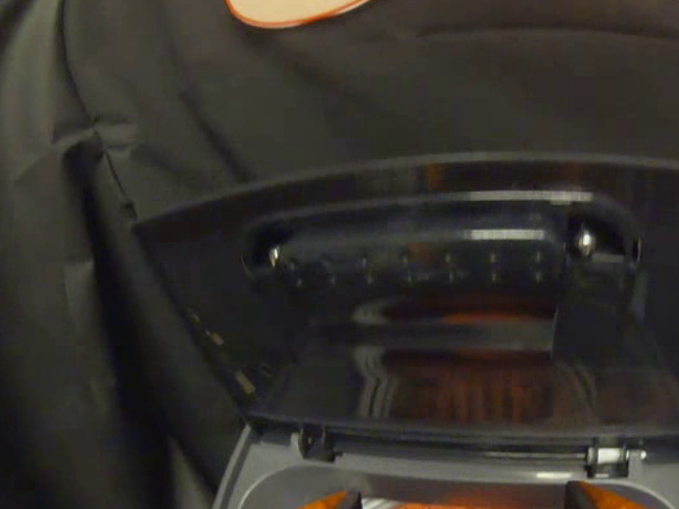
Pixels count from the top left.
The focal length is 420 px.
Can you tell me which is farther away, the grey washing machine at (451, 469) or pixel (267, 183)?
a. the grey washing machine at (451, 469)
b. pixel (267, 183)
a. the grey washing machine at (451, 469)

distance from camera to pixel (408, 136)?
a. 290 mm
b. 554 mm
b. 554 mm

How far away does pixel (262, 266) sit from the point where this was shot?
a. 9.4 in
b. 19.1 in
a. 9.4 in

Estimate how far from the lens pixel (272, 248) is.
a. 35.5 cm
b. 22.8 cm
b. 22.8 cm

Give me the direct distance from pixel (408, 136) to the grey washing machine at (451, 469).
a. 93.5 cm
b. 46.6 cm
b. 46.6 cm

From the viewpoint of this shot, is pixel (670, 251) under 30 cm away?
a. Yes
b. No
a. Yes

